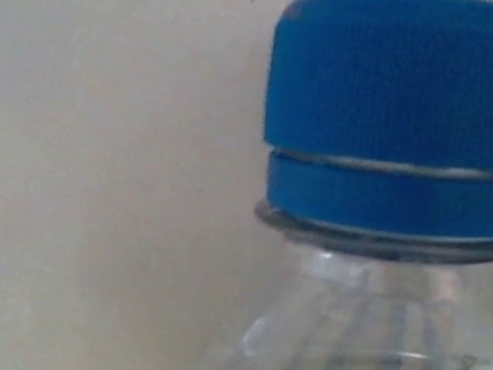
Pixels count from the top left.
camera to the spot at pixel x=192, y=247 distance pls 4.0 inches
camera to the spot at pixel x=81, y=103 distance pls 3.9 inches
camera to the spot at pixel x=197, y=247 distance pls 3.9 inches
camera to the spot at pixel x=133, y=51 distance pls 3.8 inches
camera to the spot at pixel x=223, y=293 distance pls 4.0 inches
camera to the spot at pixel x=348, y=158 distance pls 2.5 inches
